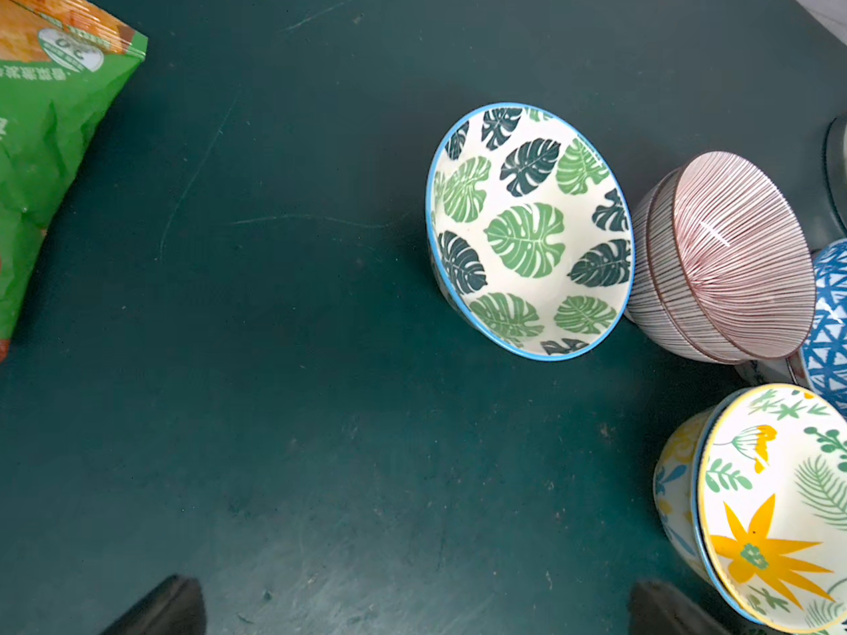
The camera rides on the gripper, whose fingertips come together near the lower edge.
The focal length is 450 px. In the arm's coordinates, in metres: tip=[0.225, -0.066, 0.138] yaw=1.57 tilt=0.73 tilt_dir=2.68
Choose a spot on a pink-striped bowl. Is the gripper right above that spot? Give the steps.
Pink-striped bowl: at (727, 251)
Spot straight below the gripper: (316, 508)
Gap right in the image ≈ 0.253 m
Gap up in the image ≈ 0.142 m
Image right, in the arm's axes = (cos(yaw), sin(yaw)) = (cos(1.57), sin(1.57)) = (0.001, 1.000)
Image up, in the arm's axes = (-sin(yaw), cos(yaw)) = (-1.000, 0.001)
Move = gap right * image right + gap up * image up = 0.253 * (0.001, 1.000) + 0.142 * (-1.000, 0.001) = (-0.142, 0.253) m
Goal = tip + move = (0.225, -0.066) + (-0.142, 0.253) = (0.083, 0.187) m
Length of the move = sqrt((-0.142)^2 + 0.253^2) = 0.290 m
Lined up (within 0.02 m)? 0.290 >= 0.02, so no
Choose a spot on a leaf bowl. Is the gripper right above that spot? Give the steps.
Leaf bowl: at (527, 206)
Spot straight below the gripper: (316, 508)
Gap right in the image ≈ 0.115 m
Gap up in the image ≈ 0.157 m
Image right, in the arm's axes = (cos(yaw), sin(yaw)) = (cos(1.57), sin(1.57)) = (0.001, 1.000)
Image up, in the arm's axes = (-sin(yaw), cos(yaw)) = (-1.000, 0.001)
Move = gap right * image right + gap up * image up = 0.115 * (0.001, 1.000) + 0.157 * (-1.000, 0.001) = (-0.157, 0.115) m
Goal = tip + move = (0.225, -0.066) + (-0.157, 0.115) = (0.068, 0.049) m
Length of the move = sqrt((-0.157)^2 + 0.115^2) = 0.195 m
Lined up (within 0.02 m)? 0.195 >= 0.02, so no
